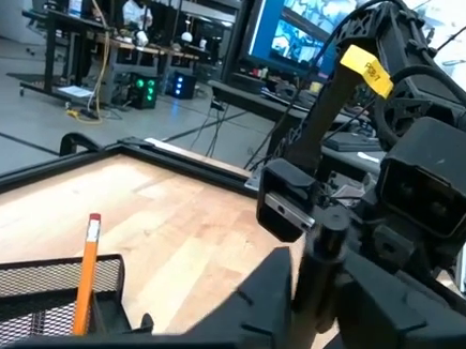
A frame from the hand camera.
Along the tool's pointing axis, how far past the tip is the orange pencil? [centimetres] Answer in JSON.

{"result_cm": 8.2}

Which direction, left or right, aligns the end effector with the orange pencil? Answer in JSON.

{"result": "left"}

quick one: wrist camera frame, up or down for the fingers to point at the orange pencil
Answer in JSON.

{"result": "down"}

